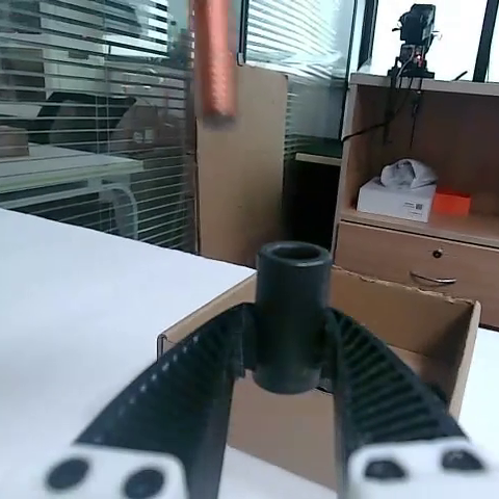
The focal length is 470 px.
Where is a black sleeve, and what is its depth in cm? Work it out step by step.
Location: (292, 301)
Endpoints: (283, 393), (296, 242)
Span in pixels = sqrt((296 - 283)^2 + (393 - 242)^2) = 152 px
Real span ≈ 4.1 cm
Distance = focal length * real span / span in pixels = 470 * 4.1 / 152 = 12.7 cm
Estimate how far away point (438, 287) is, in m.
1.151
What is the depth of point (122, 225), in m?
1.092
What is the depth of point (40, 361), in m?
0.299
